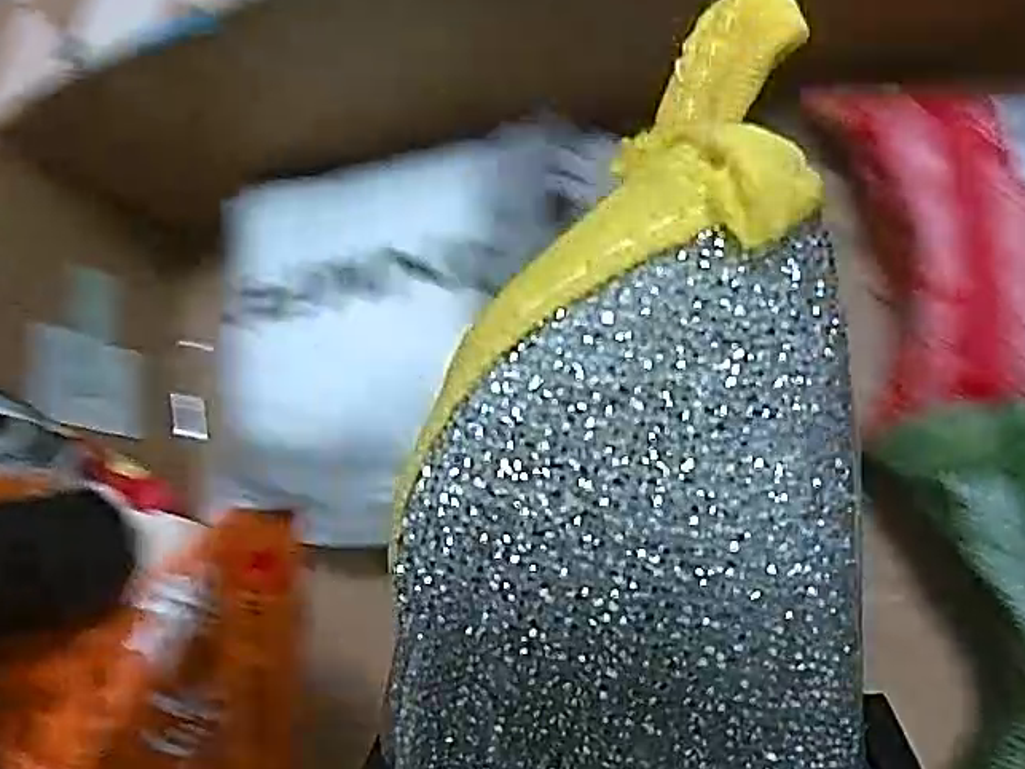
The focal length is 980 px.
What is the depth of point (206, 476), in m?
0.288
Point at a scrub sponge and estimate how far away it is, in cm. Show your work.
Position in the image: (649, 658)
Edge pixels: (389, 557), (861, 557)
Apparent span = 861 - 389 = 472 px
Actual span ≈ 4.6 cm
Depth = focal length · actual span / apparent span = 980 · 4.6 / 472 = 9.6 cm
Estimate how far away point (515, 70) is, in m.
0.239
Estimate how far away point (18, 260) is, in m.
0.225
